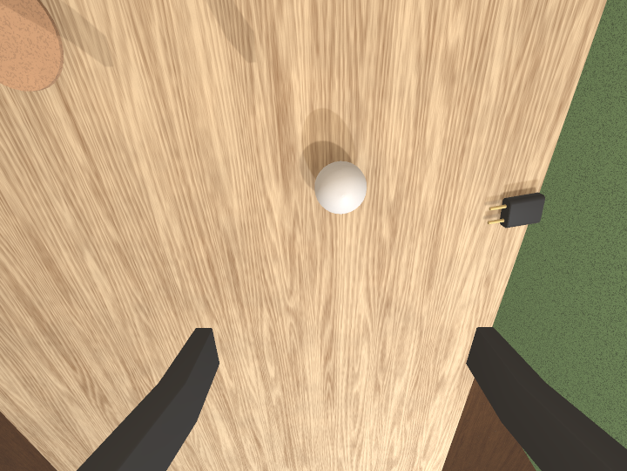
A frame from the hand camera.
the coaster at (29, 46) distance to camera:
0.255 meters.
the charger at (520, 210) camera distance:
0.324 meters.
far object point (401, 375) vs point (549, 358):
Point (549, 358).
